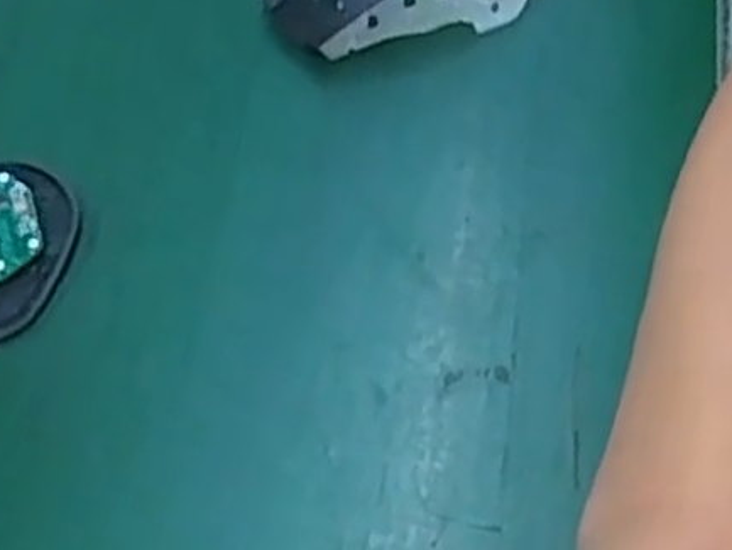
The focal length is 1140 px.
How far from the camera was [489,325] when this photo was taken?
391 millimetres

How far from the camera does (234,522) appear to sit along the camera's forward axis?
0.366m

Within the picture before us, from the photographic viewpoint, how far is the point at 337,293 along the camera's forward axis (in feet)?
1.299

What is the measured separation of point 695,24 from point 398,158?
0.461 ft

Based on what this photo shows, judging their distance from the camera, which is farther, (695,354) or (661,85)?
(661,85)

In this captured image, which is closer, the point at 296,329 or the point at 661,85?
the point at 296,329

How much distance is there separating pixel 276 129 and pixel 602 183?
0.122 meters

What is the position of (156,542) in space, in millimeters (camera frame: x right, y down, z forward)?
(-65, 84, 364)

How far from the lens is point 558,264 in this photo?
402mm

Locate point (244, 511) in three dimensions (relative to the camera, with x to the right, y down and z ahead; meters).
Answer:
(-0.038, 0.075, 0.367)

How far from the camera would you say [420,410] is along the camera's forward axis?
379mm

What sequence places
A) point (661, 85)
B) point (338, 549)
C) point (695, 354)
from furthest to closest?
point (661, 85) → point (338, 549) → point (695, 354)

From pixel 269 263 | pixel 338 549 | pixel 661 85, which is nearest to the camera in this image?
pixel 338 549

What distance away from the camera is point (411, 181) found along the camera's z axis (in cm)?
41.6

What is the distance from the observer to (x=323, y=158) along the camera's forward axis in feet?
1.370

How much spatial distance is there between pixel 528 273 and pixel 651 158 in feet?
0.239

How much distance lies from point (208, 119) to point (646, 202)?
16.6cm

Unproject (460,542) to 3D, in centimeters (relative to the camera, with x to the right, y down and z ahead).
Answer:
(3.0, 8.4, 35.9)

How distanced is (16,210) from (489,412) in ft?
0.598

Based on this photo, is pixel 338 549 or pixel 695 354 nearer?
pixel 695 354

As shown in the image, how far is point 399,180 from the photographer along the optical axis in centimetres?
41.5

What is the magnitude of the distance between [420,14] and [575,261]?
115 millimetres

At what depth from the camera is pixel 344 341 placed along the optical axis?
1.280 ft
